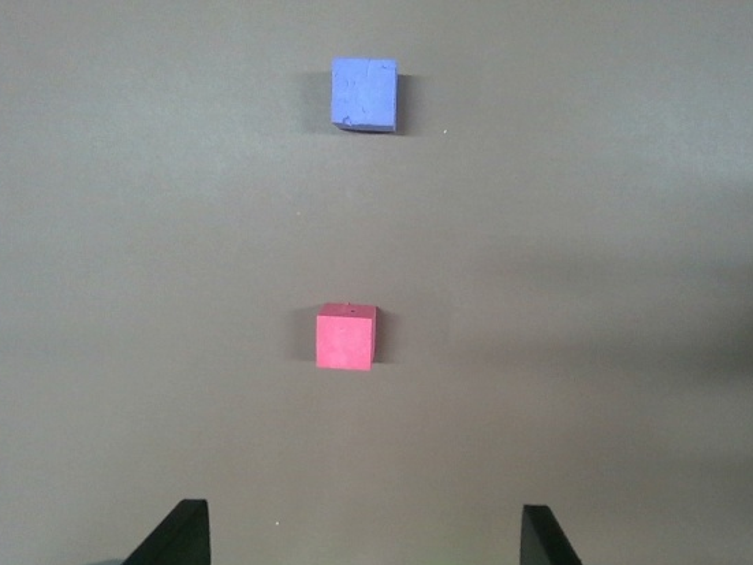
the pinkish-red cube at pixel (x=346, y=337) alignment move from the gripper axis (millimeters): left 47, then up 23
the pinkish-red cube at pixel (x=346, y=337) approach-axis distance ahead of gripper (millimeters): 412
